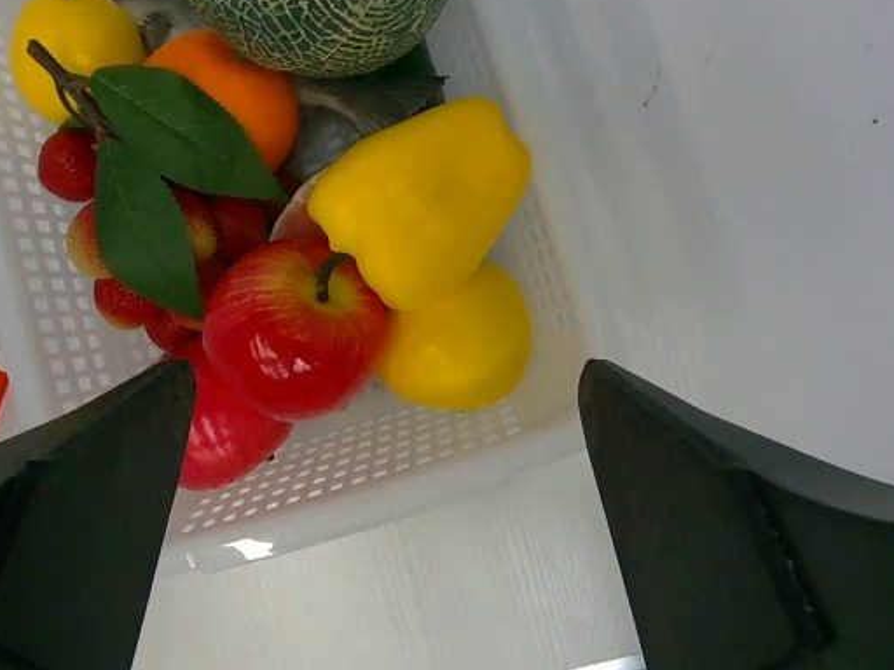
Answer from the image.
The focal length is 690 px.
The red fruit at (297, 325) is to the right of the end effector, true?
No

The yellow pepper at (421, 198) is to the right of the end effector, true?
Yes

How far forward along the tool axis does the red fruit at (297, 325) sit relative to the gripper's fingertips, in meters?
0.088

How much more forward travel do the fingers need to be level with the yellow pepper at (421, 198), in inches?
4.5

